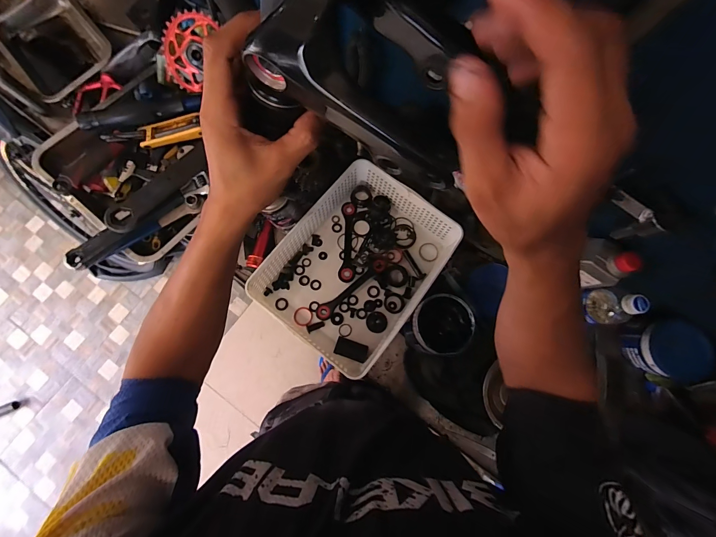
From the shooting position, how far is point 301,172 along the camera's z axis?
578 millimetres

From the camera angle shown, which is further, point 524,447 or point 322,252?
point 322,252

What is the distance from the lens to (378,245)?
0.645 metres

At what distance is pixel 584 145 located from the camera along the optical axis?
14.7 cm

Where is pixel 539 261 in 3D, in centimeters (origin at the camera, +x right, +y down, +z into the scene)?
(11.7, -0.5, 21.2)

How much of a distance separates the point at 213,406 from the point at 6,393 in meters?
0.807

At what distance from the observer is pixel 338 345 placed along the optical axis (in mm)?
571

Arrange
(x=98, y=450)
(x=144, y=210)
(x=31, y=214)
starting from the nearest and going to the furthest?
(x=98, y=450) < (x=144, y=210) < (x=31, y=214)

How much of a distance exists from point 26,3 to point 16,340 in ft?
4.356

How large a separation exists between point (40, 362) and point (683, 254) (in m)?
2.059

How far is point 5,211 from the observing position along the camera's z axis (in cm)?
151.7

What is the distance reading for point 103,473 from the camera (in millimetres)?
255

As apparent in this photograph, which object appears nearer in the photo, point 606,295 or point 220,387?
point 606,295

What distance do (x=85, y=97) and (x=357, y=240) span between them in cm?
64.0

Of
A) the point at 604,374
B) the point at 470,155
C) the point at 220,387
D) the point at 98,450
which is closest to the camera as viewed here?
the point at 470,155

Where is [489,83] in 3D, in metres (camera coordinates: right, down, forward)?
(0.063, -0.088, 0.157)

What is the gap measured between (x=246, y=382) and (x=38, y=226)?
48.57 inches

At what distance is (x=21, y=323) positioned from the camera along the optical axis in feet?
4.687

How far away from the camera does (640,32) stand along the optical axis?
30.1 cm

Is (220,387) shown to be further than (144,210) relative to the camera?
Yes

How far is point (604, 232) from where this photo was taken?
20.09 inches

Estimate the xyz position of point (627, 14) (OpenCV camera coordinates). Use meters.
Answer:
(0.241, -0.227, 0.294)

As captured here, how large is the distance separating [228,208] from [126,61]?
611 mm
